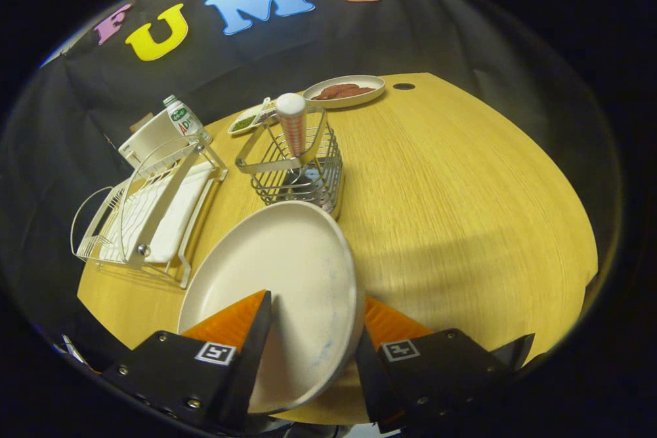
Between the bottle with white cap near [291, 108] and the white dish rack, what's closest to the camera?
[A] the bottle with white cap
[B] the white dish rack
[A]
